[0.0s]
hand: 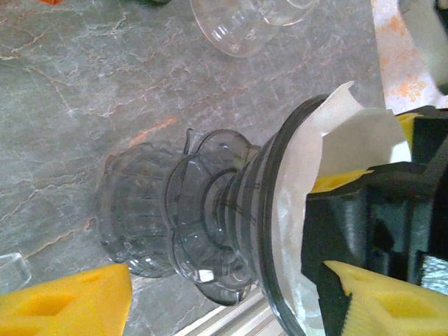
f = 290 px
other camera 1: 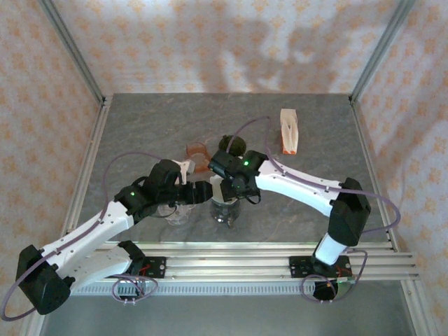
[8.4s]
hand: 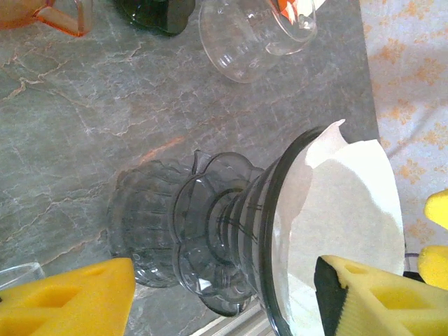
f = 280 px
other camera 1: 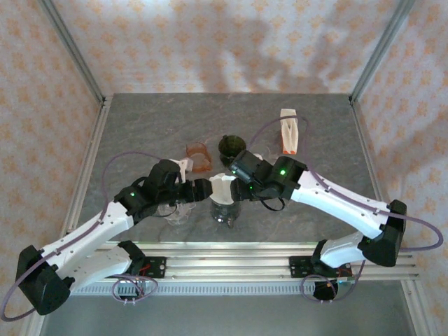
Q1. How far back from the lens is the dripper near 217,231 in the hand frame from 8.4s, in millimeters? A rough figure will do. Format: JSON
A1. {"result_mm": 167}

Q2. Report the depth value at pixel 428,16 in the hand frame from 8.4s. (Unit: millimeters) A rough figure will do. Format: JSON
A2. {"result_mm": 578}

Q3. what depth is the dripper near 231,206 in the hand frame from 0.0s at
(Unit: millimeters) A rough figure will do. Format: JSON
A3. {"result_mm": 129}

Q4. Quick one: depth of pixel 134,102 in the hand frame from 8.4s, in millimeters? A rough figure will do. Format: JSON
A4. {"result_mm": 250}

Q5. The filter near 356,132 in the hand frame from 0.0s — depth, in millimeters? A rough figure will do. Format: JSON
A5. {"result_mm": 112}

